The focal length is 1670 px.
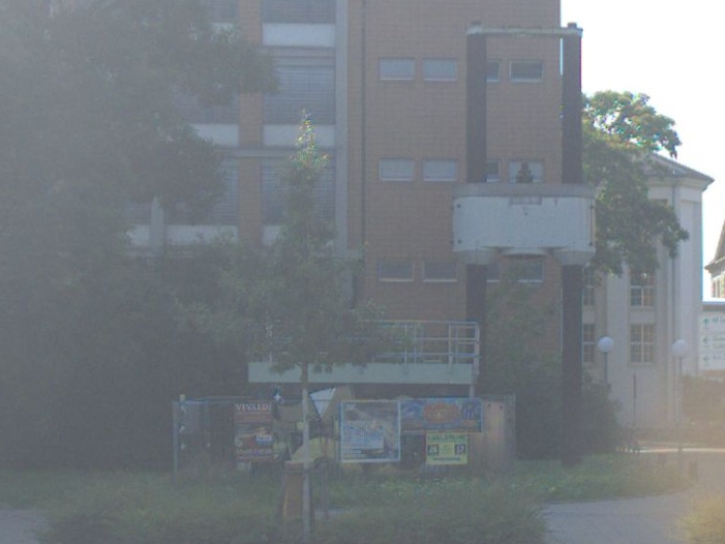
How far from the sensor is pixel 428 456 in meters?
34.3

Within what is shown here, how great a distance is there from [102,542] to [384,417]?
32.7 feet

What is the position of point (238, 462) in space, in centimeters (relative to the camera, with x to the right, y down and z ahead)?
(-277, 406, 3761)

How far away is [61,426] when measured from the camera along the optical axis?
44299mm

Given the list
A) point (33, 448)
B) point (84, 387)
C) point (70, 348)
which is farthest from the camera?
point (33, 448)

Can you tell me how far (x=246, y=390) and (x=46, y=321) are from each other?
8.02 m

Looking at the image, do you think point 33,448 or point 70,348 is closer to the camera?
point 70,348

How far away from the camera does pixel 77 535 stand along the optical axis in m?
25.6

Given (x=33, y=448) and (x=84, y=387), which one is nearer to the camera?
(x=84, y=387)

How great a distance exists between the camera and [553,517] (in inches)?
1129

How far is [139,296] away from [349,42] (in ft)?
91.5

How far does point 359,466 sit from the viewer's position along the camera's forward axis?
116 feet

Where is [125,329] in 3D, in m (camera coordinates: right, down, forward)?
(-5.15, 1.22, 37.29)

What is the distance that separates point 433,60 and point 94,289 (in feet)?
93.2

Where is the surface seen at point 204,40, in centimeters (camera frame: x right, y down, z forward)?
(-400, -560, 4388)

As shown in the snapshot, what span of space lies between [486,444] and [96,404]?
14701 millimetres

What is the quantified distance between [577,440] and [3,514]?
1521 centimetres

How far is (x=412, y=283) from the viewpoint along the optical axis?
63.0m

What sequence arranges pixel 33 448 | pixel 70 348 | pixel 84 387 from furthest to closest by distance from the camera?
pixel 33 448 → pixel 84 387 → pixel 70 348

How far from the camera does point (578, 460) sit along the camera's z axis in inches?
1622

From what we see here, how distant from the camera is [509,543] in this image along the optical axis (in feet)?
78.2

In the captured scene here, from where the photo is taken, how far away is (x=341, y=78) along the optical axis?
63677 millimetres
